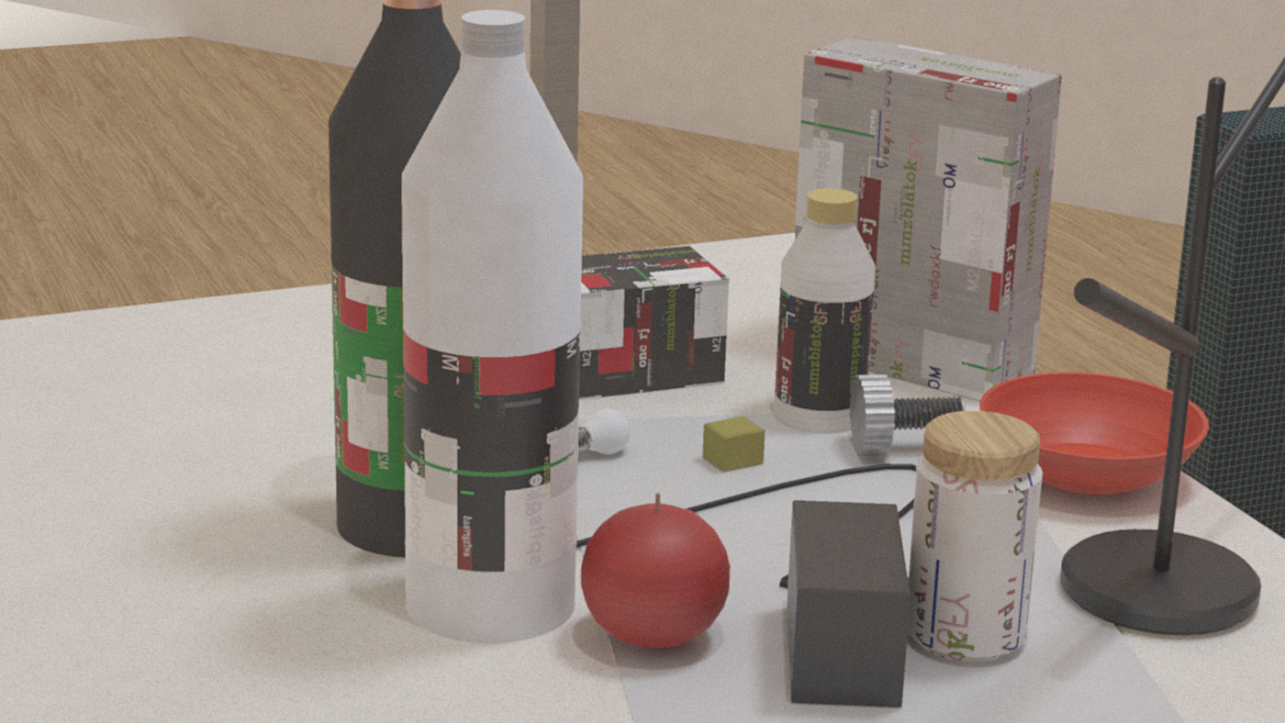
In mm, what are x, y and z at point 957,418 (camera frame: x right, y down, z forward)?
(157, 29, 1220)

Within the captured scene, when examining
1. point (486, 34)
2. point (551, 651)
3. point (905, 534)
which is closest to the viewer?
point (486, 34)

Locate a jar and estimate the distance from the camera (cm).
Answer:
[974, 535], 119.3 cm

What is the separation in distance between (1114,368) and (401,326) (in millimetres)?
2786

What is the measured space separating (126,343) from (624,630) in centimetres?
54.2

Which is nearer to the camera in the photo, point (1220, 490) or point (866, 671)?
point (866, 671)

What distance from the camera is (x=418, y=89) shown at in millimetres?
1240

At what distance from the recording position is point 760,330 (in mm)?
1662

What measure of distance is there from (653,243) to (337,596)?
3186 mm

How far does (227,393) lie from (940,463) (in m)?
0.530

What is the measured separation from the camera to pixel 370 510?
1317mm

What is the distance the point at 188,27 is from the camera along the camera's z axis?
18.966 ft

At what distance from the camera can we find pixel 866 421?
1438mm

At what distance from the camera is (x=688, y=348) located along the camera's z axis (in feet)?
5.089

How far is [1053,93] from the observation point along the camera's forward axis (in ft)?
4.981

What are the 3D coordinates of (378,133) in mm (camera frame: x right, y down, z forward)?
(-134, -116, 1239)

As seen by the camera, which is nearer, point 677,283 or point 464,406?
point 464,406

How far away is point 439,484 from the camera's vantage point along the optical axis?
120.8 cm

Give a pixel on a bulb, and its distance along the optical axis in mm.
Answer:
(604,432), 1440 mm
